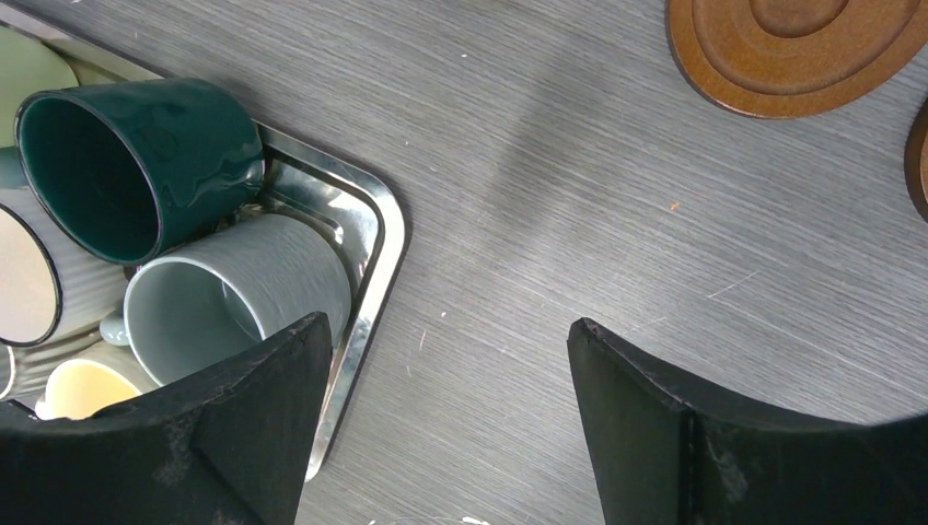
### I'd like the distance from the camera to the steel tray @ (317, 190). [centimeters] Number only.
29.9

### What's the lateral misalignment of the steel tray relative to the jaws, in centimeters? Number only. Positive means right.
-8.5

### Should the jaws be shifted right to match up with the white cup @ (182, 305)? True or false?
false

